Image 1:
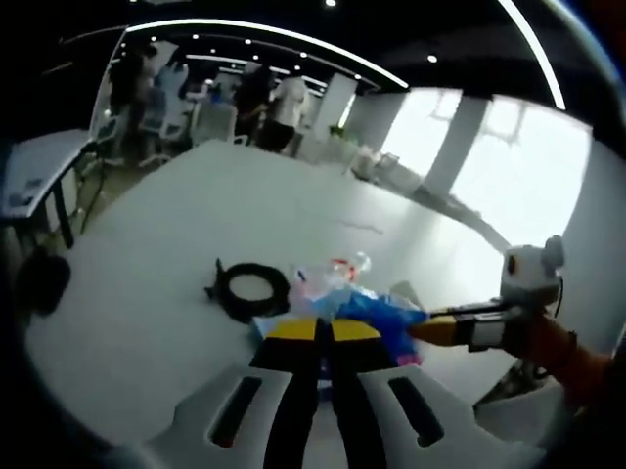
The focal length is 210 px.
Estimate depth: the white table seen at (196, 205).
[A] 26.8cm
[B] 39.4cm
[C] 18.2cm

B

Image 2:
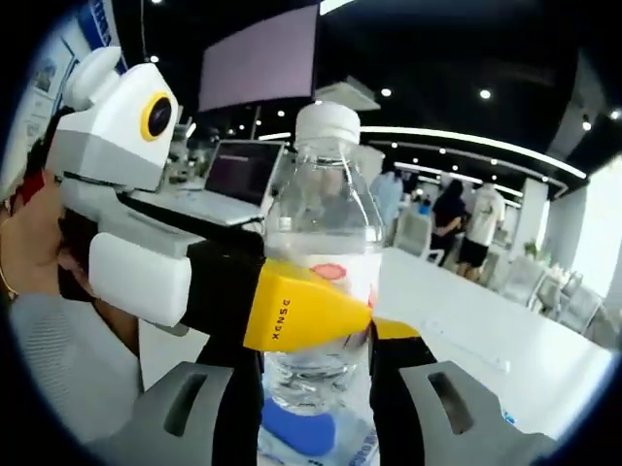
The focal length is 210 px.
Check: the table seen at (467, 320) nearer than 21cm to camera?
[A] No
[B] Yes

A

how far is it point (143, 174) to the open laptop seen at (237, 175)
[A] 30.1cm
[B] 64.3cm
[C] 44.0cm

B

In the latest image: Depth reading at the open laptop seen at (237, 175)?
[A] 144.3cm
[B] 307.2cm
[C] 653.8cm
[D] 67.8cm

D

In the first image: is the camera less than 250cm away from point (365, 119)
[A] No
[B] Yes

A

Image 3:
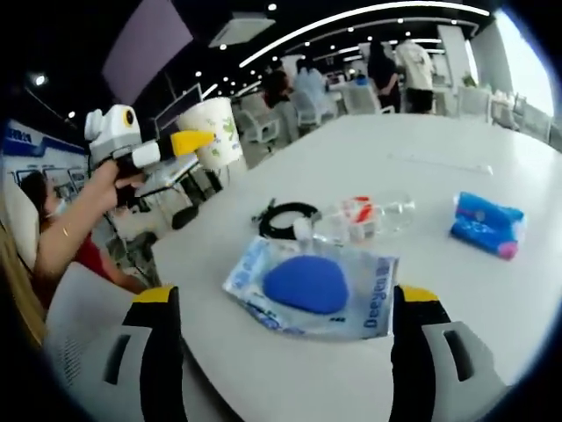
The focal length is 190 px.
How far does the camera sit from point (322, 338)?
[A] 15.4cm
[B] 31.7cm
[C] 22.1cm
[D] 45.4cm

A

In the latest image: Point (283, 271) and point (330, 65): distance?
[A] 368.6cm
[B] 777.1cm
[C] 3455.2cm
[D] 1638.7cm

A

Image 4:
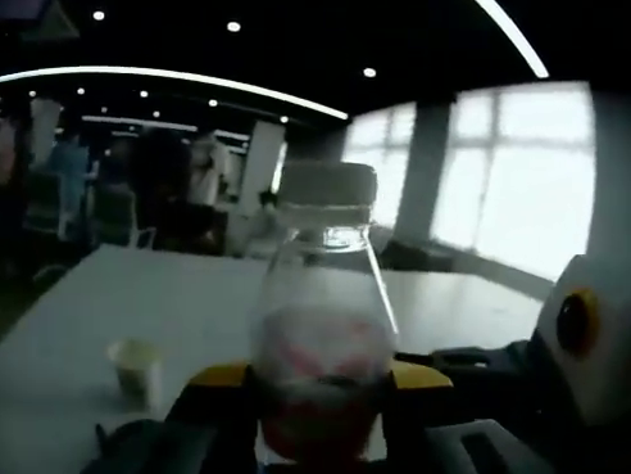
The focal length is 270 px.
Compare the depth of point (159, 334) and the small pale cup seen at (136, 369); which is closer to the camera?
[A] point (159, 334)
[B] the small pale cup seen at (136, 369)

B

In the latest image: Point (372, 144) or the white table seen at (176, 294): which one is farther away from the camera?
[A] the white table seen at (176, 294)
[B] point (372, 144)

B

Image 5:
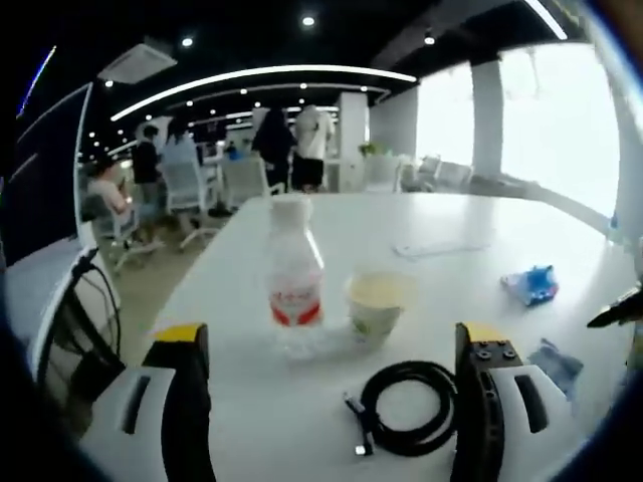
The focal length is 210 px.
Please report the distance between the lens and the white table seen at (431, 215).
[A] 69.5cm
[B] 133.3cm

A

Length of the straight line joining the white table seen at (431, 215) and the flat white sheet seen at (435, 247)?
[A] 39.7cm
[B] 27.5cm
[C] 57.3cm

B

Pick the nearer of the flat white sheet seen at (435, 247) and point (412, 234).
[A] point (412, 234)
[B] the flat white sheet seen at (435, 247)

B

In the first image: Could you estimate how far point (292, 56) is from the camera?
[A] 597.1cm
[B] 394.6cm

B

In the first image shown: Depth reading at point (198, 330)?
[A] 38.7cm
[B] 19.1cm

B

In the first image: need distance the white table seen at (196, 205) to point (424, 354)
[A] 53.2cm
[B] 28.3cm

A

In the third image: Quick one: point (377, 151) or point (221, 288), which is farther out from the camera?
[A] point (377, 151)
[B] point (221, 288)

A

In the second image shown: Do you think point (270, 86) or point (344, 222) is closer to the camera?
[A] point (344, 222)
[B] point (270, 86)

A

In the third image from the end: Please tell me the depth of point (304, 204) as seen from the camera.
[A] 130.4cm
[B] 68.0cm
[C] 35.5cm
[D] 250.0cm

C

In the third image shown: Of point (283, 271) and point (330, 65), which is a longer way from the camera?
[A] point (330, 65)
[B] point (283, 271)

A

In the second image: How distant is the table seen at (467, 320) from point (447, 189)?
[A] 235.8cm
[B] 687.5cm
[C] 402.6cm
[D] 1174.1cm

A

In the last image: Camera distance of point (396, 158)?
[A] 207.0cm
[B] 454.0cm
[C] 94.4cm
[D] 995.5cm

A

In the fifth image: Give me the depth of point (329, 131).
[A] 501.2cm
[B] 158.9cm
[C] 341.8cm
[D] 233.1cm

D

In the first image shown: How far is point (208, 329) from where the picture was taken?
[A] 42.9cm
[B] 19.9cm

B

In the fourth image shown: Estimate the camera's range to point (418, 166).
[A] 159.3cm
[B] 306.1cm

B

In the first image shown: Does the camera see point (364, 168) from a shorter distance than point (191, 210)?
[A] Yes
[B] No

B

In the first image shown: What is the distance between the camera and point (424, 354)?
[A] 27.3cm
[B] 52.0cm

A

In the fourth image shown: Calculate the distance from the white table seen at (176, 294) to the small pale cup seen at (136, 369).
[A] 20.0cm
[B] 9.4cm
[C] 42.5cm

C

